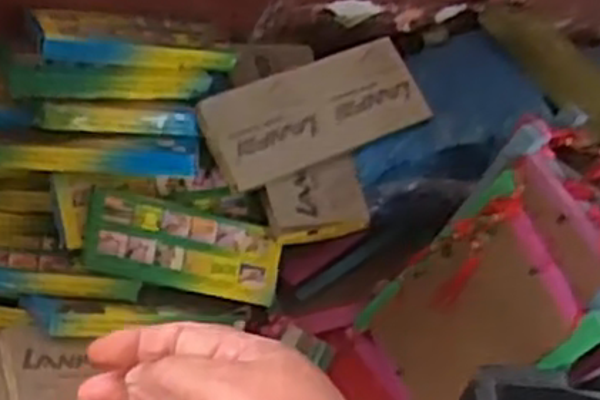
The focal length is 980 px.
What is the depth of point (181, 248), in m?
0.858
